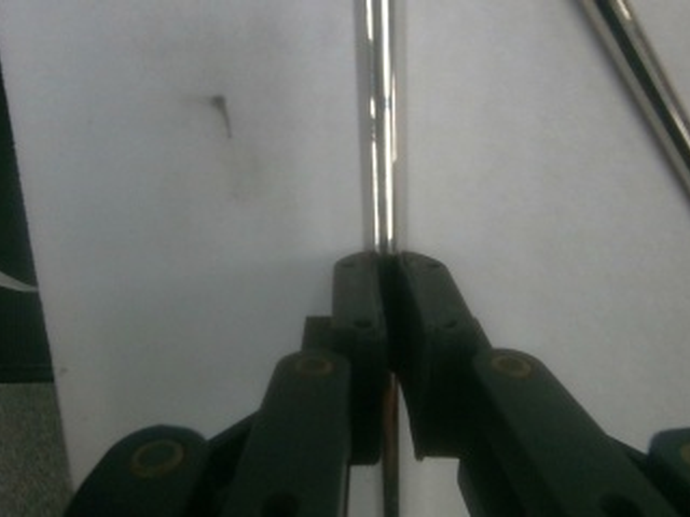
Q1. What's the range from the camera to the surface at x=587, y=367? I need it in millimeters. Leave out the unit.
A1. 115

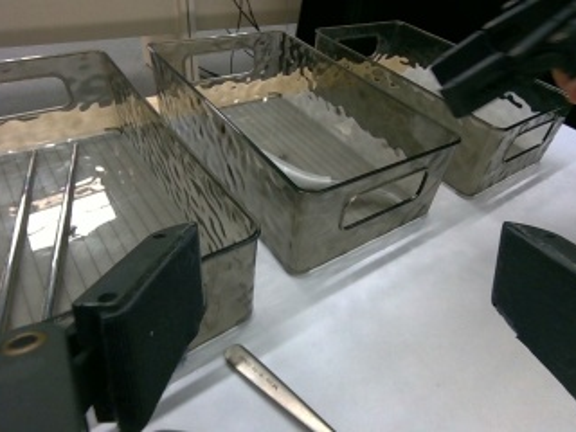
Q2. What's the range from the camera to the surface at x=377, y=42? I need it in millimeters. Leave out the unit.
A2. 528

